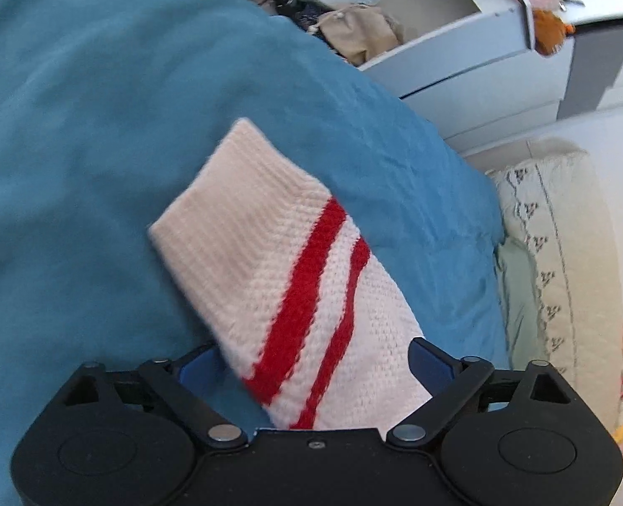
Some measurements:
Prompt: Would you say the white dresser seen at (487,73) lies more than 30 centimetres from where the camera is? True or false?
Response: true

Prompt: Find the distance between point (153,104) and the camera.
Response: 5.2 inches

